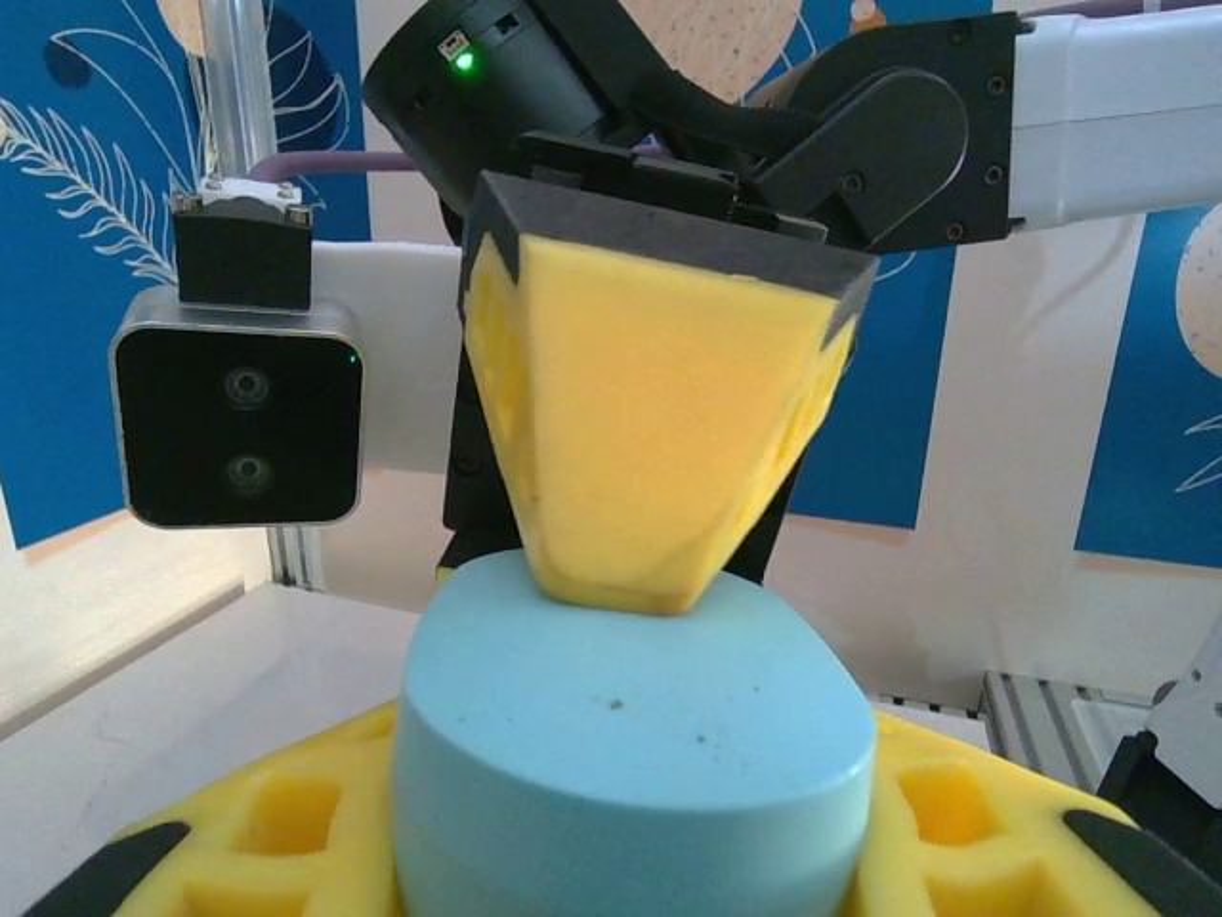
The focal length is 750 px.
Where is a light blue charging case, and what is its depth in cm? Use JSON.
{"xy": [600, 763], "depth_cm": 5.2}
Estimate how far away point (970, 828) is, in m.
0.069
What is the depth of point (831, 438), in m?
0.648
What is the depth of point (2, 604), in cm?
56.5
